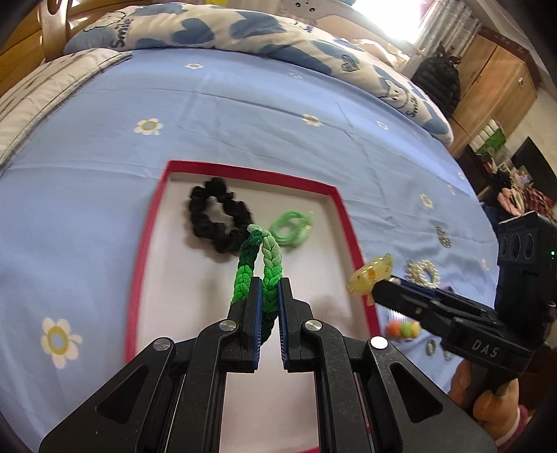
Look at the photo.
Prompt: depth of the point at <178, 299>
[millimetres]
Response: I'd estimate 162 millimeters.

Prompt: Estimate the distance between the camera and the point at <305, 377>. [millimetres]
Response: Roughly 153 millimeters.

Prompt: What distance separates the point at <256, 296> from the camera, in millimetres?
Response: About 101 millimeters from the camera.

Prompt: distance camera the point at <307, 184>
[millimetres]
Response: It's 265 millimeters away.

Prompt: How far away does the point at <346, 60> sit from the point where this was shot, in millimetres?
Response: Roughly 613 millimeters from the viewpoint.

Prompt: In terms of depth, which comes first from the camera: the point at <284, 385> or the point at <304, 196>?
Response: The closer one is the point at <284, 385>.

